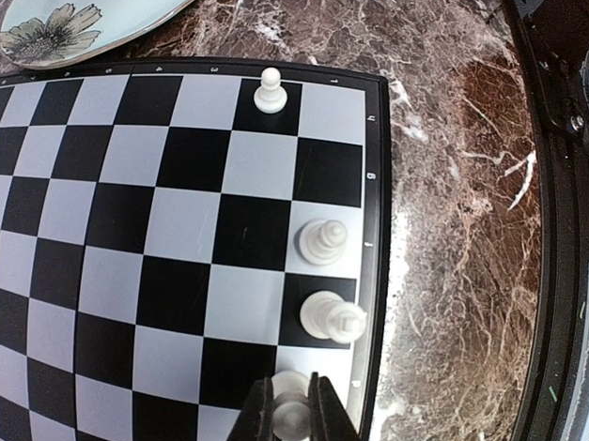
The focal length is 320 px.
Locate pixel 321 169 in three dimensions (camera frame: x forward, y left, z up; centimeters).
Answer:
(14.6, -1.2, 2.3)

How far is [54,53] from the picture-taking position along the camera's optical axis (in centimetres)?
15.3

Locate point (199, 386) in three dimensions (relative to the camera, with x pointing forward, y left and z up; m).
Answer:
(0.122, 0.040, -0.071)

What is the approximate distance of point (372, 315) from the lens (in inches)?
5.31

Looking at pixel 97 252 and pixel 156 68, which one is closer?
pixel 97 252

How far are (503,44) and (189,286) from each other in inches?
11.29

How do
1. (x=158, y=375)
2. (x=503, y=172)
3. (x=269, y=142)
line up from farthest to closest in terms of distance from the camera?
(x=503, y=172), (x=269, y=142), (x=158, y=375)

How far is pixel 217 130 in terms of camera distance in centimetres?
14.6

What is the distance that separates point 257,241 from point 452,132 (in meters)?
0.134

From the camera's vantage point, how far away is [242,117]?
0.488 feet

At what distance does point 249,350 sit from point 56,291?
9.8 cm

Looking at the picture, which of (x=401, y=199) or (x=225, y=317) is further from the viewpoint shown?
(x=401, y=199)

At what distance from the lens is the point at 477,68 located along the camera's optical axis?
19.0cm

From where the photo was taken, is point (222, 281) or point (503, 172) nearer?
point (222, 281)

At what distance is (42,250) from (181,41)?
0.148 m

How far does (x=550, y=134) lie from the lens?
0.185 metres

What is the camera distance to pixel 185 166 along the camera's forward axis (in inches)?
5.57

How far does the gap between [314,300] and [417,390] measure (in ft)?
0.268

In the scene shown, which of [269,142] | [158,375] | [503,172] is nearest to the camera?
[158,375]

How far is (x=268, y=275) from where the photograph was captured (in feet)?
0.440

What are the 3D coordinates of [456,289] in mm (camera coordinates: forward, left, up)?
(157, -87, -37)

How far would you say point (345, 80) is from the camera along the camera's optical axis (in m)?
0.158

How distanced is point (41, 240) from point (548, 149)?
32.5cm
